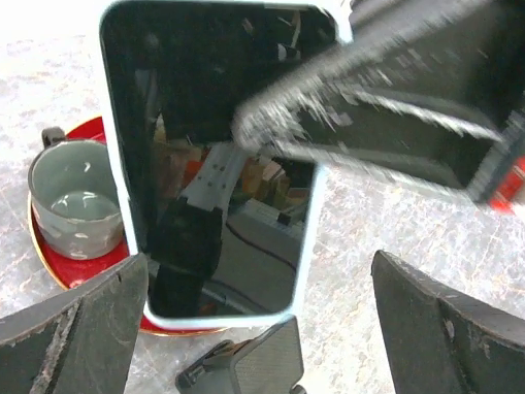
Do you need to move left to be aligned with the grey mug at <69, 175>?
Yes.
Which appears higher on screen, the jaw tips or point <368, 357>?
The jaw tips.
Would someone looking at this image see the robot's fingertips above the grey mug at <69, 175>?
No.
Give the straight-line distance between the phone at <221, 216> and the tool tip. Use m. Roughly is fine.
0.03 metres.
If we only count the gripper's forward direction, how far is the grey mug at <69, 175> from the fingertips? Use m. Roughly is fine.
0.19 metres.
